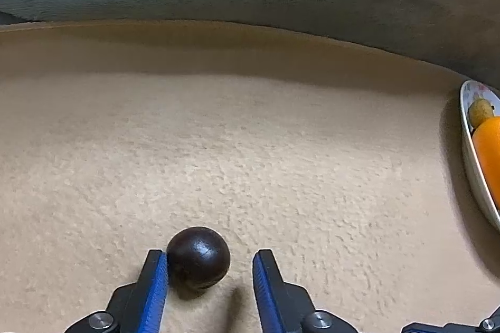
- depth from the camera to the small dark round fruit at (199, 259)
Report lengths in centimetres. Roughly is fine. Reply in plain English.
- The small dark round fruit at (199, 259) sits about 10 cm away.
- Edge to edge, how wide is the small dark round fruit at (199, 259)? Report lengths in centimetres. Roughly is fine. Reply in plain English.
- Probably around 2 cm.
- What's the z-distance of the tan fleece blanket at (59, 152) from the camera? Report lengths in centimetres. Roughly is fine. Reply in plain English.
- Looks like 12 cm.
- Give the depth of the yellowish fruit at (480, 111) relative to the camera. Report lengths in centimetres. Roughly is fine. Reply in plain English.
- 19 cm, roughly.
